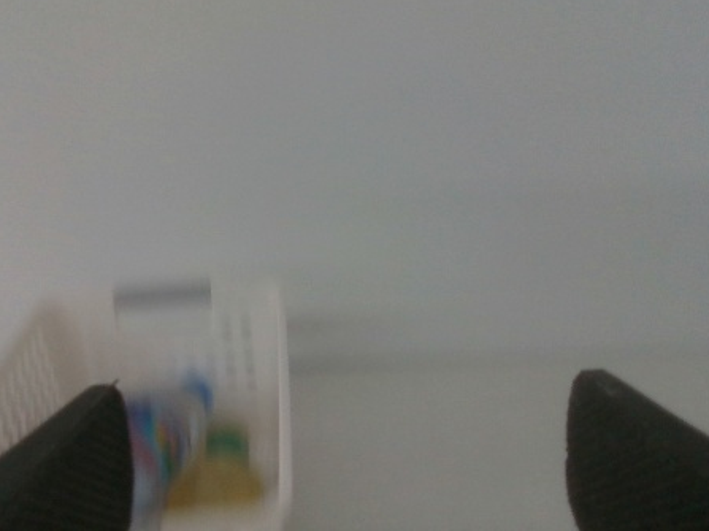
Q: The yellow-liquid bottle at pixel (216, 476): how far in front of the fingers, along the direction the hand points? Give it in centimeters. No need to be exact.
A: 30 centimeters
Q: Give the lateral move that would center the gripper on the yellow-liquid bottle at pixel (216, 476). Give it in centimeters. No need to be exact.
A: Left 8 centimeters
